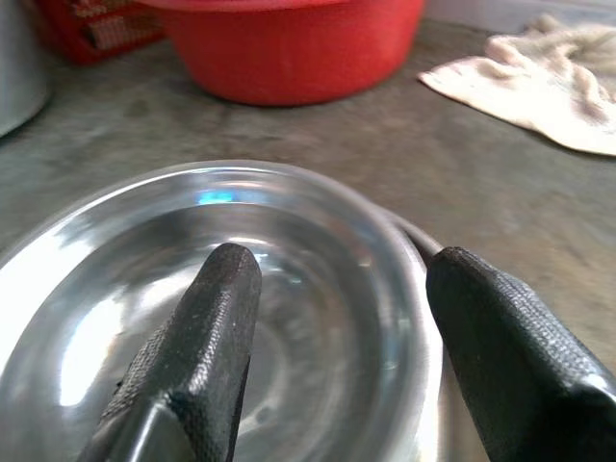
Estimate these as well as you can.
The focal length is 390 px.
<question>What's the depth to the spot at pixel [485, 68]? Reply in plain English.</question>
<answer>I'd say 34.5 cm.</answer>
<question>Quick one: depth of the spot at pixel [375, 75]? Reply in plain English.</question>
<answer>32.8 cm or so.</answer>
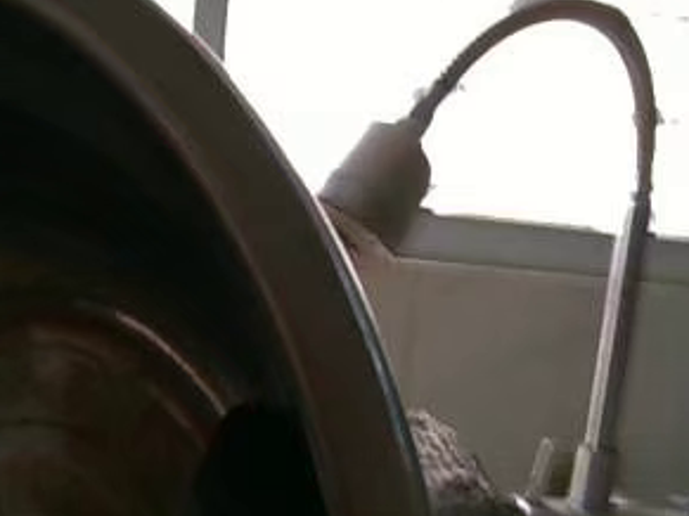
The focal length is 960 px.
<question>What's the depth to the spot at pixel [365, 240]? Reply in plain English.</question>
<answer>I'd say 37.0 cm.</answer>
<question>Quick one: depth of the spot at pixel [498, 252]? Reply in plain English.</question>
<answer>66.2 cm or so.</answer>
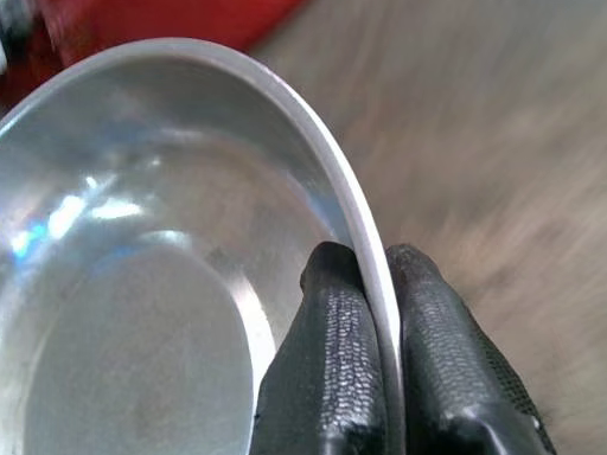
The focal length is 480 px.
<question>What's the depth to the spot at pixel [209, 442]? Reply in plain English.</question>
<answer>I'd say 12.2 cm.</answer>
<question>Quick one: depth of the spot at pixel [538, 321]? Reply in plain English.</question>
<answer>11.0 cm or so.</answer>
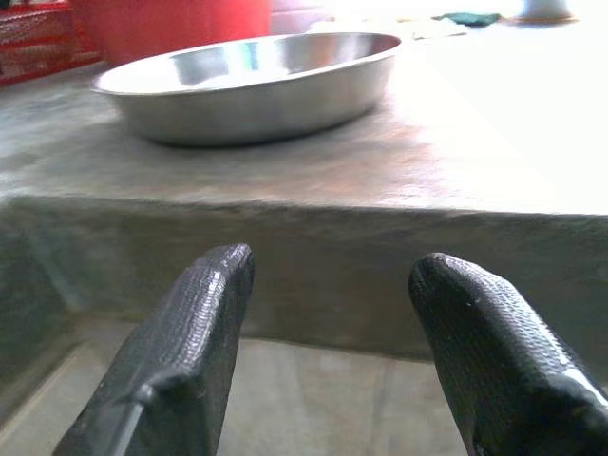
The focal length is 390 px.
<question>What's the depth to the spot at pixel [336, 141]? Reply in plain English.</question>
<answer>I'd say 18.9 cm.</answer>
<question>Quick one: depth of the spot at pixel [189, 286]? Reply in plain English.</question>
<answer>7.4 cm or so.</answer>
